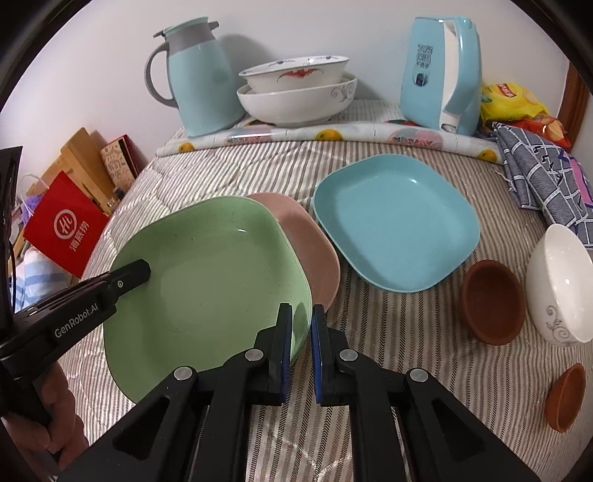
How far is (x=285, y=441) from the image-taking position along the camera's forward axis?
126 millimetres

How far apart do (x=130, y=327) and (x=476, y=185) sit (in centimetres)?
40.2

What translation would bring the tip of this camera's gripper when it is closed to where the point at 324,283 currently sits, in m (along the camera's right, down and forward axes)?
(0.015, -0.016, 0.027)

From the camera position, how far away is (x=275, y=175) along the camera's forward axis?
27.3cm

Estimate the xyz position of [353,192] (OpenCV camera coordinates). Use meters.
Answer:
(0.054, -0.063, 0.227)

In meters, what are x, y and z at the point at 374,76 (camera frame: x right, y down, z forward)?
(0.148, -0.358, 0.342)

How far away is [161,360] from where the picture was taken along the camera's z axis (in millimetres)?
131

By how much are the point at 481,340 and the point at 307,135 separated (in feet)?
1.030

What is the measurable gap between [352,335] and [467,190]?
0.762 feet

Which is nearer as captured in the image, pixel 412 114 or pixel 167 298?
pixel 167 298

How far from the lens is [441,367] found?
13.6 cm

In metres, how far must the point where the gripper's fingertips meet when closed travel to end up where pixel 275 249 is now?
0.050

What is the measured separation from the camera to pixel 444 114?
24.3 cm

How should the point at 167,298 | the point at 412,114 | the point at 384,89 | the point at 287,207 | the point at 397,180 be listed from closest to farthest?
the point at 167,298
the point at 287,207
the point at 397,180
the point at 412,114
the point at 384,89

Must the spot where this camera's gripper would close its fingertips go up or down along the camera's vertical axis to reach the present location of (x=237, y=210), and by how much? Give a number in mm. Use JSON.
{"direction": "up", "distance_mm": 69}

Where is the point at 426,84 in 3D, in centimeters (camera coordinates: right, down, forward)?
(18.6, -25.0, 23.1)

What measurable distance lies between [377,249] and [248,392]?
16.5 centimetres

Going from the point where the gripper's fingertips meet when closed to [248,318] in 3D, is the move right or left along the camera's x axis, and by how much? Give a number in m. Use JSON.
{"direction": "left", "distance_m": 0.037}

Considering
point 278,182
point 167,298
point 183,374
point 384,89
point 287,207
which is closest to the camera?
point 183,374

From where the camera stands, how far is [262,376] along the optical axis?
7.1cm

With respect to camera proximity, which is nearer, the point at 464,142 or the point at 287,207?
the point at 287,207

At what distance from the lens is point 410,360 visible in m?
0.146

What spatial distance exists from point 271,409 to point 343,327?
86 mm

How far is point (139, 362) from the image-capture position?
0.396 ft

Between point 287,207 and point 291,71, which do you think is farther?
point 291,71

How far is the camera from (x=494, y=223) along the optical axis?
0.639ft
